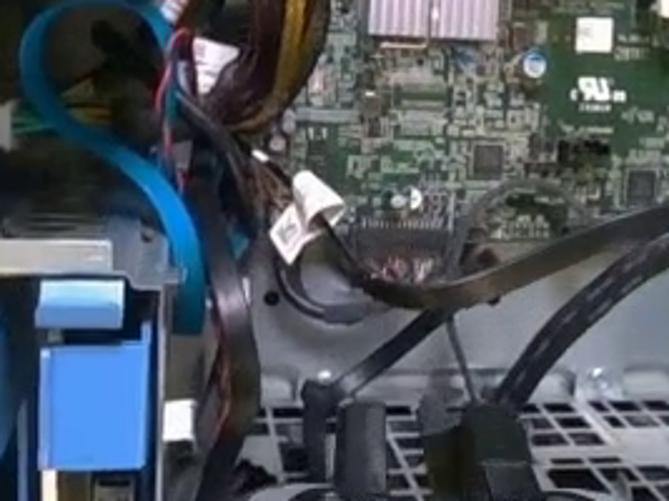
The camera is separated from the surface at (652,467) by 33 cm.
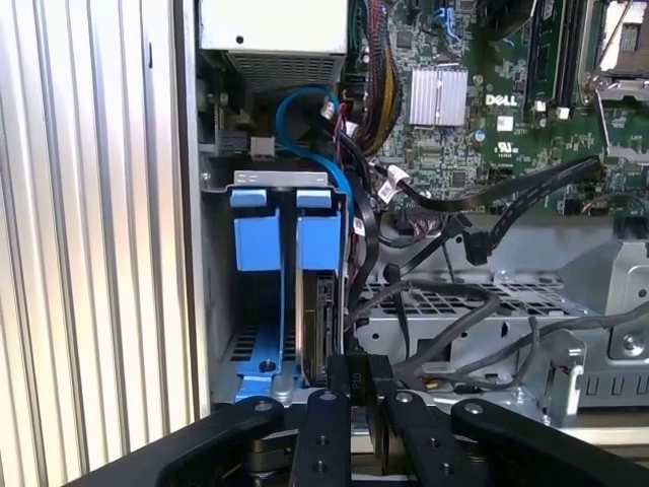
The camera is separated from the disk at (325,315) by 21 cm.
